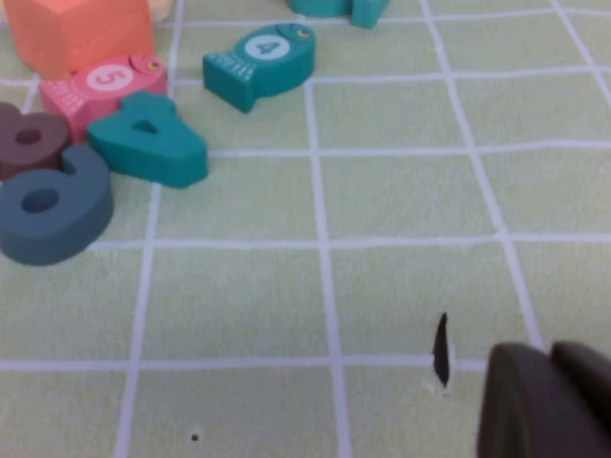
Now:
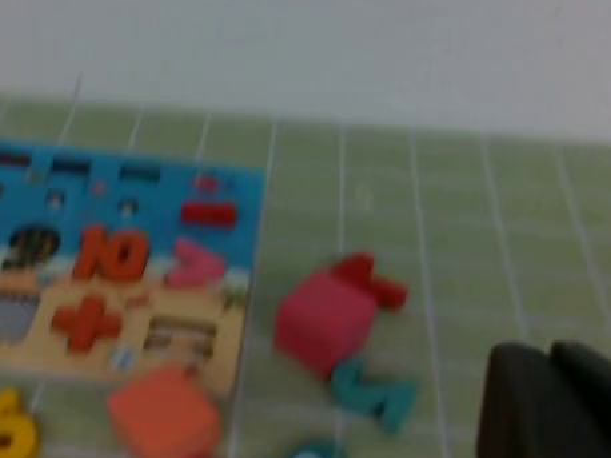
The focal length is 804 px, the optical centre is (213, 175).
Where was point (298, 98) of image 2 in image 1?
out of view
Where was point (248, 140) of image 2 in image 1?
out of view
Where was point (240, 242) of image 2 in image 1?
out of view
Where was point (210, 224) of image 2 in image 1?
out of view
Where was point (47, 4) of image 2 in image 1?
out of view
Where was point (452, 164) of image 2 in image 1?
out of view
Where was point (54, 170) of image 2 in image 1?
out of view
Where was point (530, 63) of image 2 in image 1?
out of view
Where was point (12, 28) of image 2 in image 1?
out of view
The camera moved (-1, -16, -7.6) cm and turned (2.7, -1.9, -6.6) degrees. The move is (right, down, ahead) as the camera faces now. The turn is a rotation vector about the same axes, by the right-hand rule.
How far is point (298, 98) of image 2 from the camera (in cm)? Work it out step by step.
Same point in image 1: out of view, so can't triangulate
Depth ≈ 59.7 cm
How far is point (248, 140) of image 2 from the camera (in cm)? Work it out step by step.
Same point in image 1: out of view, so can't triangulate
Depth ≈ 57.7 cm
